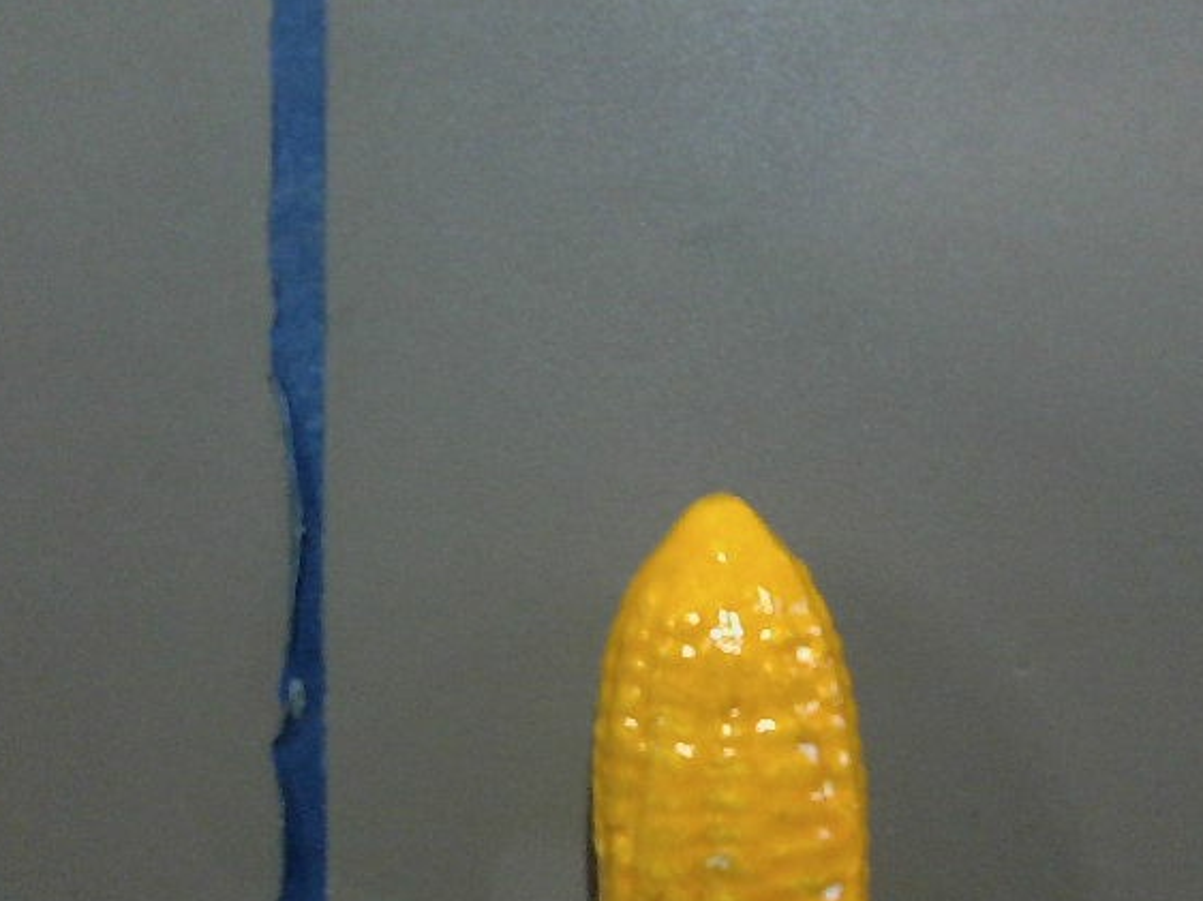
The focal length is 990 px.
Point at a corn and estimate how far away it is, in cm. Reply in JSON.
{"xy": [728, 769], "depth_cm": 13.1}
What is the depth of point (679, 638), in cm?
13.6
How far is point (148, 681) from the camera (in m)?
0.169
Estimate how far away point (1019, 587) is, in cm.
16.7
